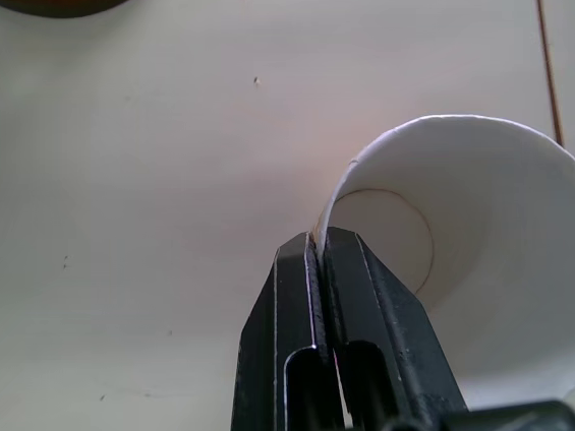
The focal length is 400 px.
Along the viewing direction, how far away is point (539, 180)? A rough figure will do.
Roughly 0.10 meters from the viewpoint.
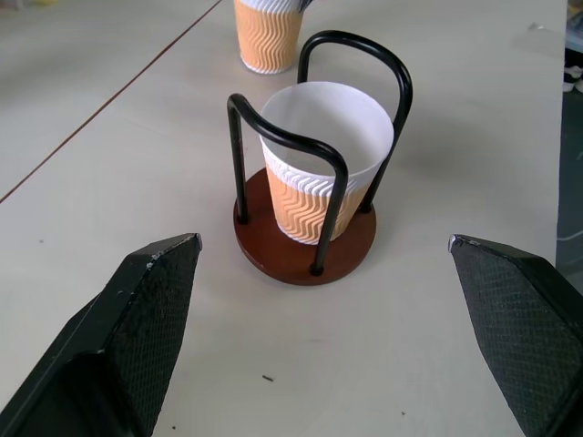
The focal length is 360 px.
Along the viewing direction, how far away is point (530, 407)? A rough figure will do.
Roughly 0.07 meters from the viewpoint.
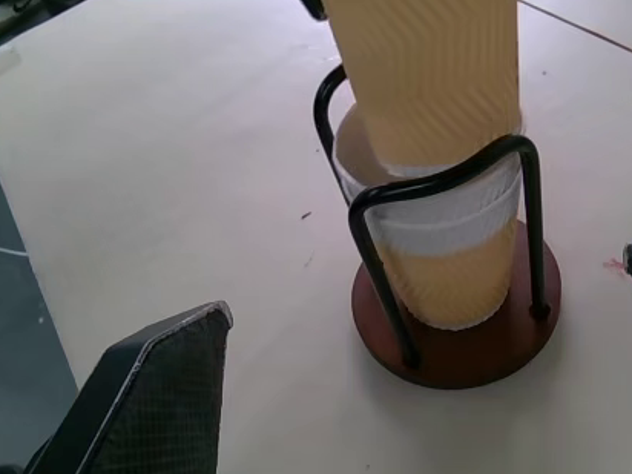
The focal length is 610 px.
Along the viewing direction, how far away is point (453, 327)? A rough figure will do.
Roughly 0.27 meters from the viewpoint.
